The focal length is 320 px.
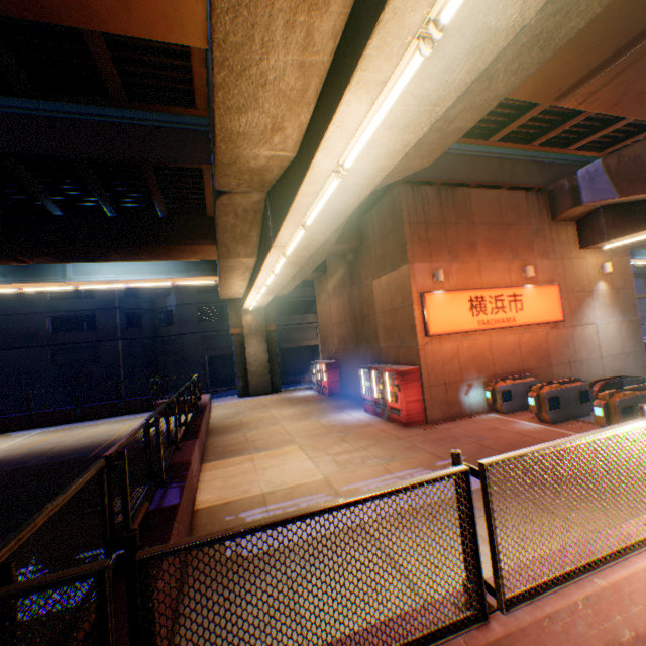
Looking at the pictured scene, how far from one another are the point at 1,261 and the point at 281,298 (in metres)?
24.3

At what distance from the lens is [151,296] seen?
1334 inches

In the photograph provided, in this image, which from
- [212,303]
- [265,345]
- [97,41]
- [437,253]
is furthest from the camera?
[212,303]

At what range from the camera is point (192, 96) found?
7727 millimetres

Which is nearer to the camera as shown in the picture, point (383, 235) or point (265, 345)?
point (383, 235)

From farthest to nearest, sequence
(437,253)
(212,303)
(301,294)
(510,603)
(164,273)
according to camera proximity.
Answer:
(301,294) → (212,303) → (164,273) → (437,253) → (510,603)

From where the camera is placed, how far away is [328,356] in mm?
21609

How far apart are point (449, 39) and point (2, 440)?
78.7ft

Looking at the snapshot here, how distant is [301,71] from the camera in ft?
13.7

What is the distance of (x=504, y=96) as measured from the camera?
5.06 metres

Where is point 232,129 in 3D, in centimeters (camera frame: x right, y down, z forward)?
(-144, -309, 516)

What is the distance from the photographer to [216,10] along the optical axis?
3.34 metres

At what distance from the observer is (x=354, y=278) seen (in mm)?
16469

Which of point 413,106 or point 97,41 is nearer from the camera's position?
point 413,106

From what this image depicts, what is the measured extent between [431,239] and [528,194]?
5.59 meters

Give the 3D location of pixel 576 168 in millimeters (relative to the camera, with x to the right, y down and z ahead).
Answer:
(11881, -7252, 15117)

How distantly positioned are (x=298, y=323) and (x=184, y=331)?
11661mm

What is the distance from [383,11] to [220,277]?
13.3 meters

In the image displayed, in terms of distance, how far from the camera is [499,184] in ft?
44.9

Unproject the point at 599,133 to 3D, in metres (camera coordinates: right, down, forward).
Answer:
(8.97, -6.15, 10.50)

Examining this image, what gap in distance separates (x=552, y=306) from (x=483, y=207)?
16.6 feet

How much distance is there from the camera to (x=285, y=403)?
1875cm

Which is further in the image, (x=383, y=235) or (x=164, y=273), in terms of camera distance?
(x=164, y=273)
